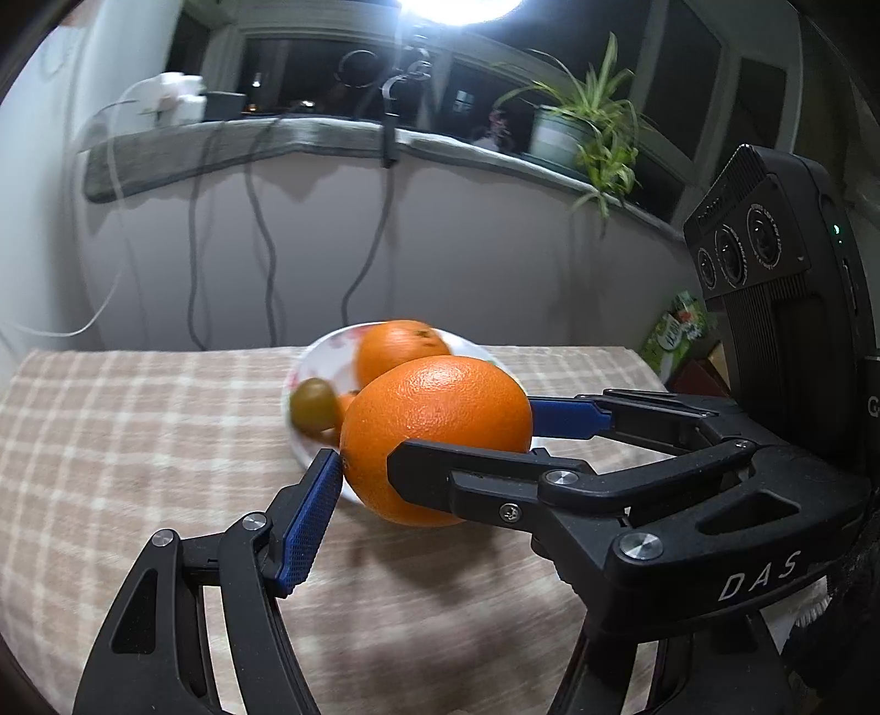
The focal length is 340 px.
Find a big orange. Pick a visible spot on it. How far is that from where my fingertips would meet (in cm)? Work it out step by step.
Where the fingertips would meet: pixel (432, 453), depth ≈ 13.1 cm
Big orange: pixel (392, 344), depth ≈ 22.4 cm
Forward = object depth − fingertip depth = 22.4 − 13.1 = 9.3 cm
Right of the fingertips ≈ -2.7 cm
Down from the fingertips ≈ -4.9 cm
Straight-line distance = √(forward² + right² + down²) = √(9.3² + (-2.7)² + (-4.9)²) = 10.9 cm
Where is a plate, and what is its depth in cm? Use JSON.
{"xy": [328, 358], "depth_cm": 24.7}
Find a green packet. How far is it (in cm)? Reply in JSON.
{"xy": [664, 351], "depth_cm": 71.0}
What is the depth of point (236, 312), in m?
0.419
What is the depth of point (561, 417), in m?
0.142
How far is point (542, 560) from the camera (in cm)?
18.5
